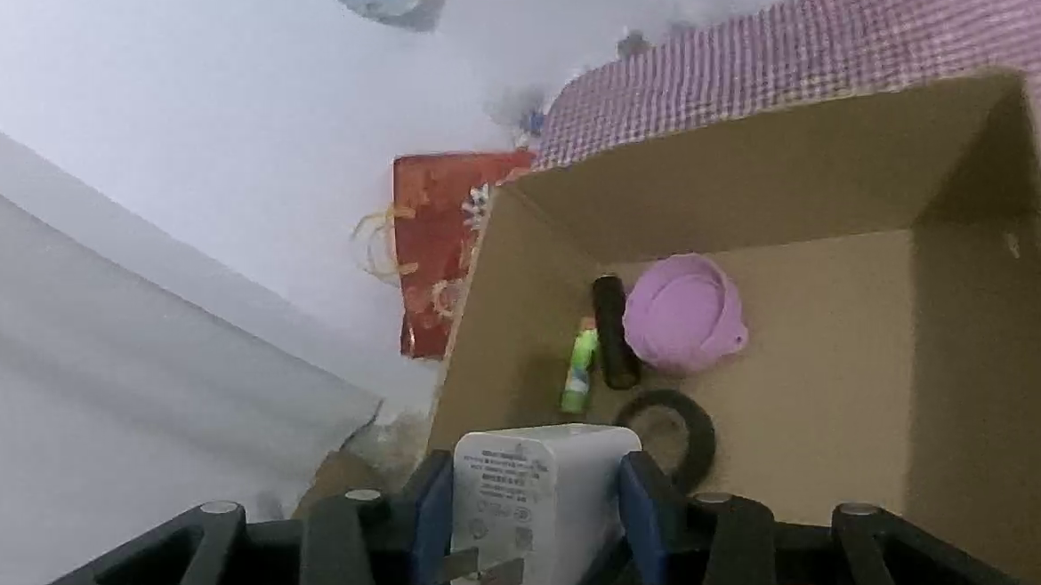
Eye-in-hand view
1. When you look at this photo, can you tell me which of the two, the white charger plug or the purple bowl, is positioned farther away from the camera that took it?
the purple bowl
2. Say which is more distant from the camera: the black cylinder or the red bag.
the red bag
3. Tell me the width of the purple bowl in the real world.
7.3 cm
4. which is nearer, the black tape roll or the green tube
the black tape roll
